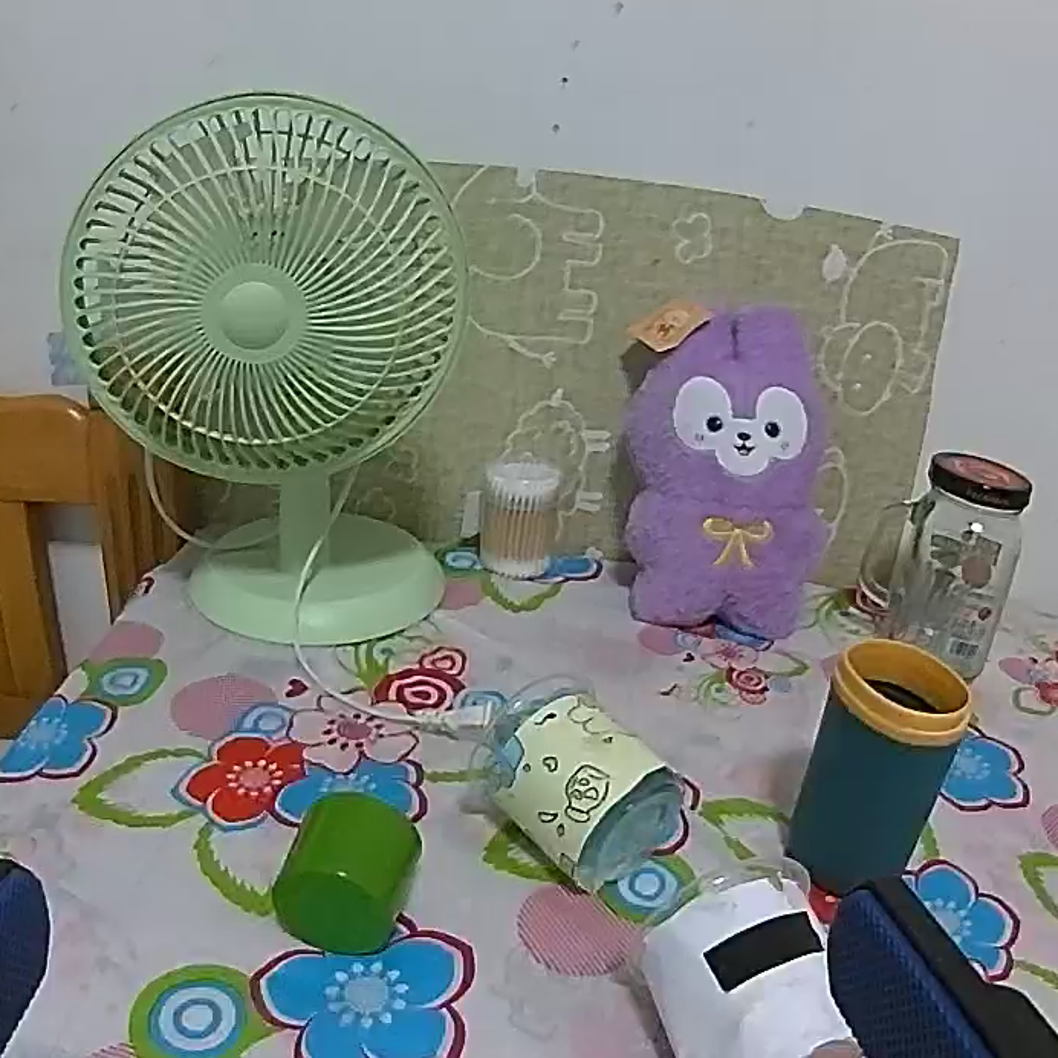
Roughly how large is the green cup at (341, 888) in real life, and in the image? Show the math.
Physical size ~ 6.6 cm
Edge pixels: (316, 946), (382, 800)
Size in pixels = sqrt((382 - 316)**2 + (946 - 800)**2) = 160 px
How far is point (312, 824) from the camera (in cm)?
37.0
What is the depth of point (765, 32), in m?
0.54
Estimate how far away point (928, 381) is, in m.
0.63
